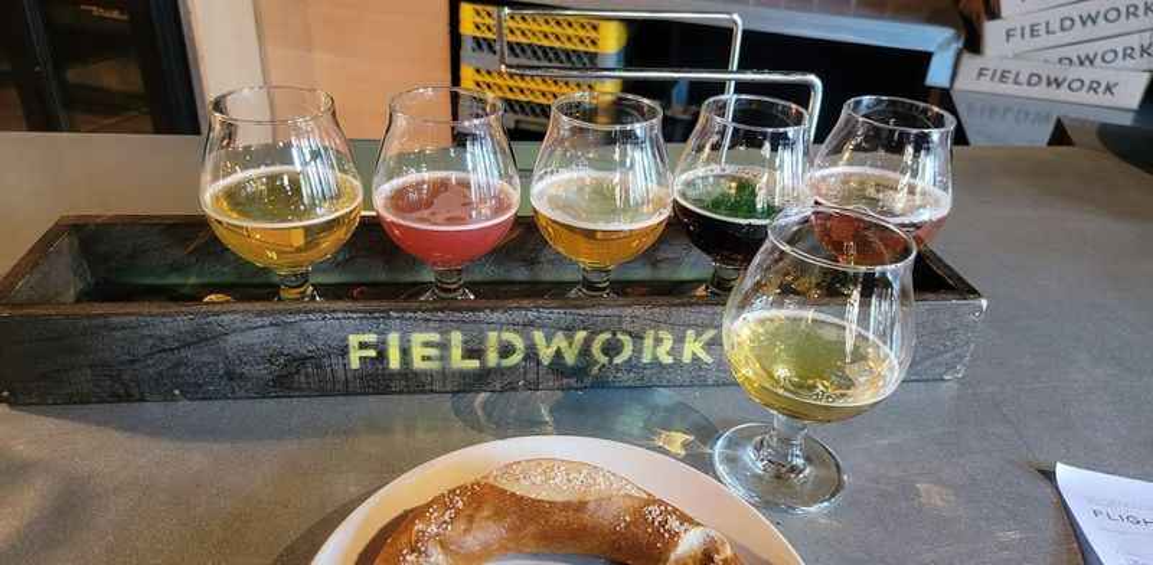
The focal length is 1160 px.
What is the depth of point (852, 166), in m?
0.539
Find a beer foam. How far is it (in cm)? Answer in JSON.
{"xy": [829, 329], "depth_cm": 43.6}
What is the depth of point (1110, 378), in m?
0.523
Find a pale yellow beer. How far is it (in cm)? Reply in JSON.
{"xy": [810, 365], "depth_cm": 42.9}
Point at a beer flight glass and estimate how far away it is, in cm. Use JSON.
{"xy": [813, 348], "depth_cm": 43.5}
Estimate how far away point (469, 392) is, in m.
0.486
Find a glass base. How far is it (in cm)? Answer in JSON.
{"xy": [770, 479], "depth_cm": 45.0}
